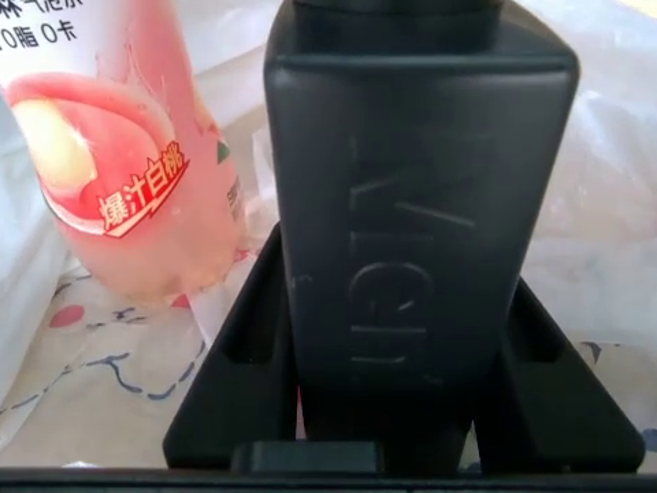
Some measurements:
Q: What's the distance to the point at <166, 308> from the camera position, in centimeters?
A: 16.6 cm
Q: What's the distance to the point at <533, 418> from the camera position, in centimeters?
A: 6.8 cm
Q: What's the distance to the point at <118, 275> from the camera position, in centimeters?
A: 15.3 cm
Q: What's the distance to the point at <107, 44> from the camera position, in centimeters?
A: 11.4 cm
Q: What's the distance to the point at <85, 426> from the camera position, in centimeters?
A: 13.6 cm
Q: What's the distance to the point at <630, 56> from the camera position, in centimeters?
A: 15.1 cm
